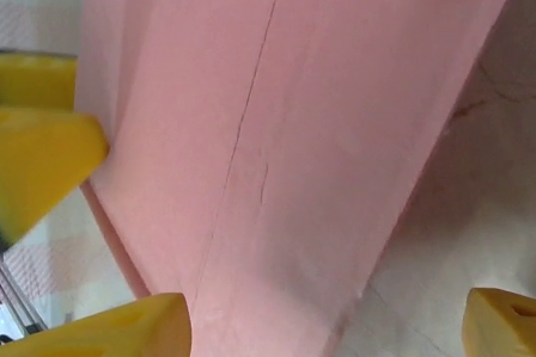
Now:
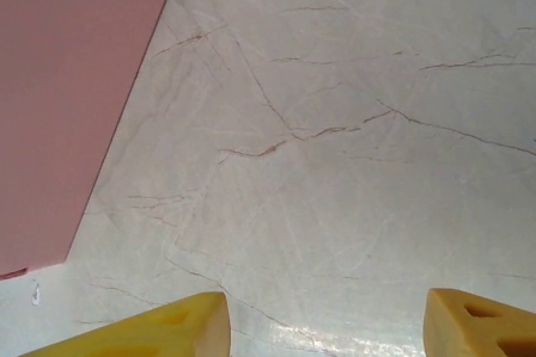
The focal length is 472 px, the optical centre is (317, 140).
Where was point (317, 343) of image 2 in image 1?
out of view
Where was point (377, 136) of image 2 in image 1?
out of view
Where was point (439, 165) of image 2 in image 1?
out of view
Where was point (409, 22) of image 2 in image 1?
out of view
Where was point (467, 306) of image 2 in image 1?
on the gripper
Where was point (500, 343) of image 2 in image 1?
on the gripper
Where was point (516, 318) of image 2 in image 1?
on the gripper
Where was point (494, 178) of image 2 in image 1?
out of view
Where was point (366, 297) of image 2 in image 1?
out of view
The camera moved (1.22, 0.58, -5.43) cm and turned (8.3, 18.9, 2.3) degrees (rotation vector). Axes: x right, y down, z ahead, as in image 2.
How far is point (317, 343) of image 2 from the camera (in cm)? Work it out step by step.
Match in image 1: out of view, so can't triangulate
Depth by eye ≈ 15.7 cm
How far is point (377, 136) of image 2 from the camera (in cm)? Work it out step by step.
Match in image 1: out of view, so can't triangulate
Depth by eye ≈ 14.6 cm
